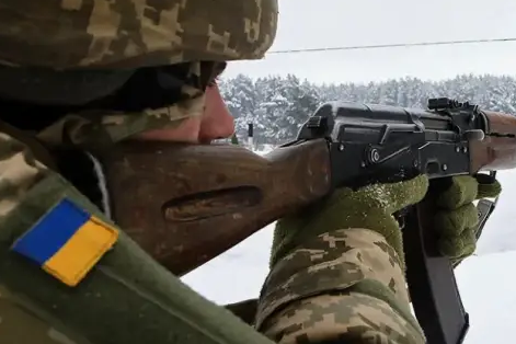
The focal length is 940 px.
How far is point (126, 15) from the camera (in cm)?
67.5
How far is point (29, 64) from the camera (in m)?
0.65
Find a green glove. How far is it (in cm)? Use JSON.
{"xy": [351, 215], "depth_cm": 86.9}
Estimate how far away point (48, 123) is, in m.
0.67
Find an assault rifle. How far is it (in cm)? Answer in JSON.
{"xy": [313, 171], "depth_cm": 91.9}
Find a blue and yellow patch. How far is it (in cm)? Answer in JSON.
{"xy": [67, 242], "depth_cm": 51.7}
